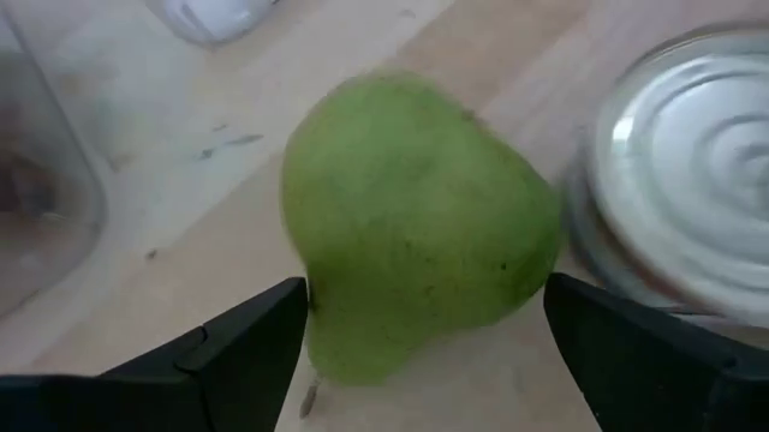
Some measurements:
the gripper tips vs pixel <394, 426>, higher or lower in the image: higher
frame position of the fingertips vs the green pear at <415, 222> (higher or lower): lower
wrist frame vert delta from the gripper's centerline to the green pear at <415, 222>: up: 0.018 metres
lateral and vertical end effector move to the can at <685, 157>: right: 0.073 metres and up: 0.035 metres
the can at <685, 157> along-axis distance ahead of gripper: 0.010 metres
